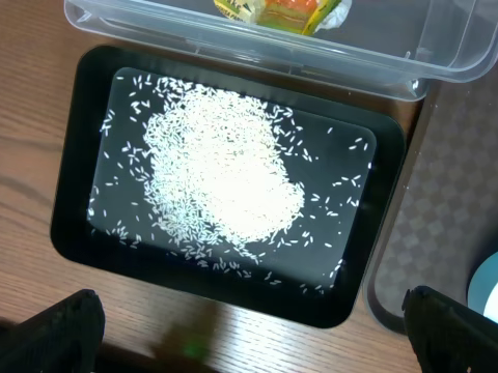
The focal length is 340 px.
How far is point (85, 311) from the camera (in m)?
0.087
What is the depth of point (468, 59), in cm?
20.1
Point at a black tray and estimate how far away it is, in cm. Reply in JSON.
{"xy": [317, 307], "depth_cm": 31.5}
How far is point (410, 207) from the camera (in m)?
0.308
